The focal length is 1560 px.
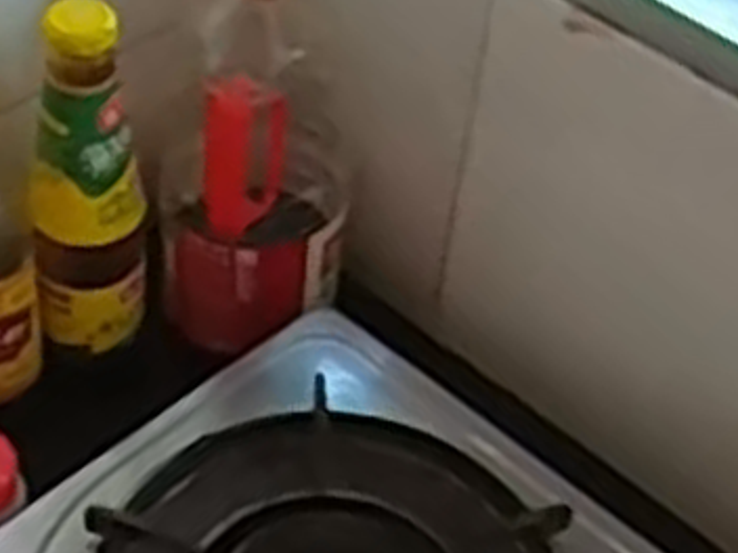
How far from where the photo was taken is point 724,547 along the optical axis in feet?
3.02

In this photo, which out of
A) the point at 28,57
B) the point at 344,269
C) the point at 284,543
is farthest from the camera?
the point at 344,269

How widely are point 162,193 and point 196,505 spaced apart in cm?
22.4

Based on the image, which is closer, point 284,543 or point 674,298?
point 284,543

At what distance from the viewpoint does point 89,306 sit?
88.4cm

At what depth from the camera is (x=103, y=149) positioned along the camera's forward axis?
814mm

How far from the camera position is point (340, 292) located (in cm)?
96.4

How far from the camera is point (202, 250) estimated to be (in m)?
0.90

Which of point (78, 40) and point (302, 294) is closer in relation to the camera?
point (78, 40)

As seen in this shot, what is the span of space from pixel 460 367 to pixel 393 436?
17.0 cm

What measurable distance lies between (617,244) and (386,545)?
0.26 meters

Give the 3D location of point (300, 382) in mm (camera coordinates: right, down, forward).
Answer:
(-37, 57, 841)

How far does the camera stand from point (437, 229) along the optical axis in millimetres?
931

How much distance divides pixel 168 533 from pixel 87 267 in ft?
0.57

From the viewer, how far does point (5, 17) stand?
33.23 inches

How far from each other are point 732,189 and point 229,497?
340 millimetres

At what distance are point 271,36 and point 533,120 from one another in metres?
0.16

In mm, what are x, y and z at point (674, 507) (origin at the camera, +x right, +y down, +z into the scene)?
(179, 137, 937)

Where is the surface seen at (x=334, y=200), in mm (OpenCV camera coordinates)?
(-20, -44, 903)

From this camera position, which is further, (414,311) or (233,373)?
(414,311)

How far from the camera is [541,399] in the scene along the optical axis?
96.4cm

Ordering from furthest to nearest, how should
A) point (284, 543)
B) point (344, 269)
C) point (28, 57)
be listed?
1. point (344, 269)
2. point (28, 57)
3. point (284, 543)

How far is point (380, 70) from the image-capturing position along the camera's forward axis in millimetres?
867
